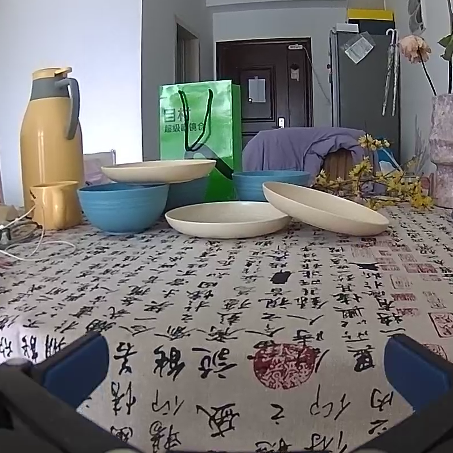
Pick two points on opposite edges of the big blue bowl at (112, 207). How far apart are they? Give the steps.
Real size ≈ 12.9 cm
Edges: (81, 208), (164, 208)
Apparent size = 164 - 81 = 83 px
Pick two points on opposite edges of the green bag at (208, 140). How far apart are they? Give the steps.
Real size ≈ 18.7 cm
Edges: (159, 142), (241, 140)
Apparent size = √((241 - 159)² + (142 - 140)²) = 82 px
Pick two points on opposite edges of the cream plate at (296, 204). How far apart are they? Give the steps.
Real size ≈ 17.7 cm
Edges: (263, 190), (383, 230)
Apparent size = √((383 - 263)² + (230 - 190)²) = 126 px
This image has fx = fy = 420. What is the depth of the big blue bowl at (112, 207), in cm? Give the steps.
Distance from the camera = focal length × real size / apparent size = 420 × 12.9 / 83 = 65.3 cm
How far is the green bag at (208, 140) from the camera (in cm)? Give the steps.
Distance from the camera = focal length × real size / apparent size = 420 × 18.7 / 82 = 95.8 cm
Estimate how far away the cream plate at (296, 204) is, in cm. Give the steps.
Distance from the camera = focal length × real size / apparent size = 420 × 17.7 / 126 = 59.0 cm
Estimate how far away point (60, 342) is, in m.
0.295
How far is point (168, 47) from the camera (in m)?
3.567
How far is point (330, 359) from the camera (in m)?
0.266
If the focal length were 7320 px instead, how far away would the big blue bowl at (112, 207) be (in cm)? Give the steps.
Distance from the camera = focal length × real size / apparent size = 7320 × 12.9 / 83 = 1137.7 cm
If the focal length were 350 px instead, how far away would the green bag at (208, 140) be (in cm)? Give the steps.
Distance from the camera = focal length × real size / apparent size = 350 × 18.7 / 82 = 79.8 cm
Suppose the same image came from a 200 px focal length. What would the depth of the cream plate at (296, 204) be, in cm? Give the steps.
Distance from the camera = focal length × real size / apparent size = 200 × 17.7 / 126 = 28.1 cm
